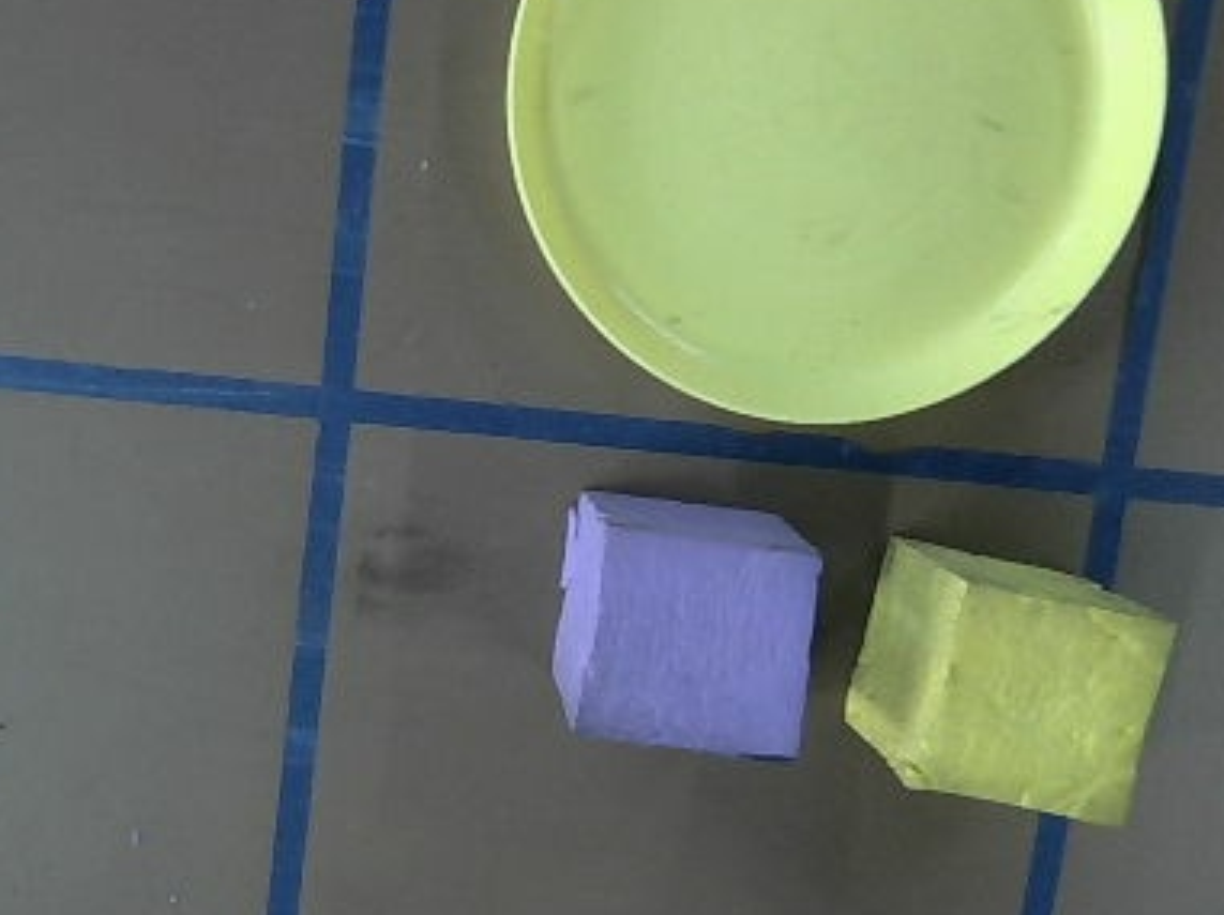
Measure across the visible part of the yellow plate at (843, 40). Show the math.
True size ≈ 18.3 cm
Edge pixels: (509, 85), (1164, 85)
Size in the image = 1164 - 509 = 655 px
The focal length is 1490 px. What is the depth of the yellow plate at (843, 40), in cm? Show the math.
Depth = focal length * true size / size in the image = 1490 * 18.3 / 655 = 41.6 cm
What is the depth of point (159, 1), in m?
0.42
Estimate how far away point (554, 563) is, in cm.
45.0
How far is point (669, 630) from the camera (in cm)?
39.5
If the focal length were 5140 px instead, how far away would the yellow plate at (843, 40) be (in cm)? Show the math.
Depth = focal length * true size / size in the image = 5140 * 18.3 / 655 = 143.6 cm
